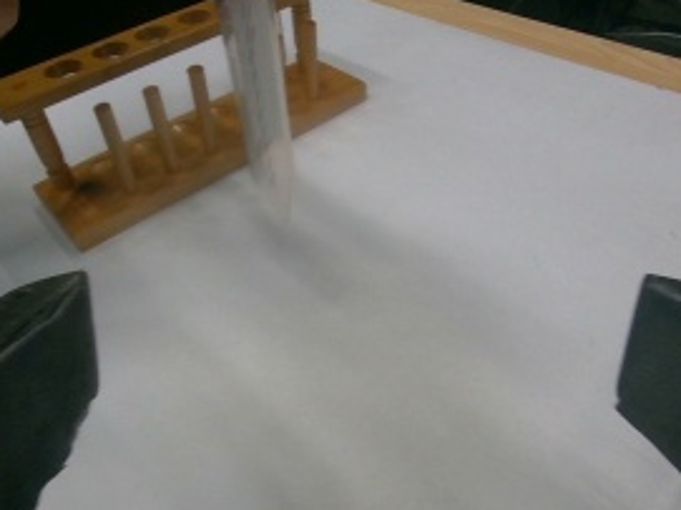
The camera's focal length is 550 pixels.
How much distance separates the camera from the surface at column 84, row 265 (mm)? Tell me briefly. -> Depth: 311 millimetres.
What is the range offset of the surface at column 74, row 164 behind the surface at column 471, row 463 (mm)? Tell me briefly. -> Close to 161 millimetres.
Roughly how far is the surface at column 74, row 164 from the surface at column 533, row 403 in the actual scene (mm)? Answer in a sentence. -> The distance is about 337 millimetres.
